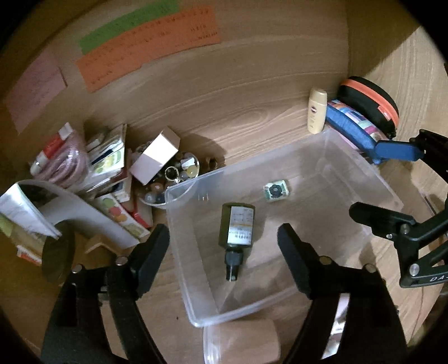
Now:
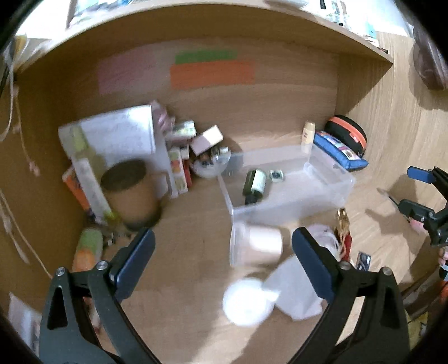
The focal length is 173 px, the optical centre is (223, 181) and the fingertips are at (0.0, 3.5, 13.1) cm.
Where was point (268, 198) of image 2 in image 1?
[263, 237]
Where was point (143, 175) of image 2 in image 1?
[72, 253]
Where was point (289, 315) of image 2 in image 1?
out of view
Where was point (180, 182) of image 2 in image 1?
[134, 228]
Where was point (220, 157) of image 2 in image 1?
[176, 187]
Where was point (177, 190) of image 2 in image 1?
[135, 238]
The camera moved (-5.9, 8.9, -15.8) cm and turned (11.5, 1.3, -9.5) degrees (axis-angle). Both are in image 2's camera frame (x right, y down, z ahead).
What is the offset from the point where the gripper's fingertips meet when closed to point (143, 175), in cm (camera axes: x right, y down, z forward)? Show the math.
Same point in image 1: (72, 253)
Lens distortion: too large to triangulate
Estimated depth ≈ 26.4 cm
Right of the camera ≈ -13.3 cm
Down from the camera ≈ -1.0 cm
From the fingertips = (right, down, depth) − fingertips = (-13.3, -1.0, 26.4) − (0.0, 3.5, 13.1) = (-13.3, -4.5, 13.3) cm
Between the fingers? no
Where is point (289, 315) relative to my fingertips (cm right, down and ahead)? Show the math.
Same point in image 1: out of view, so can't triangulate
Estimated depth ≈ 15.3 cm
Right of the camera ≈ 8.1 cm
Down from the camera ≈ 16.5 cm
From the fingertips = (right, down, depth) − fingertips = (8.1, 16.5, 15.3) − (0.0, 3.5, 13.1) = (8.1, 13.0, 2.2) cm
Between the fingers? no
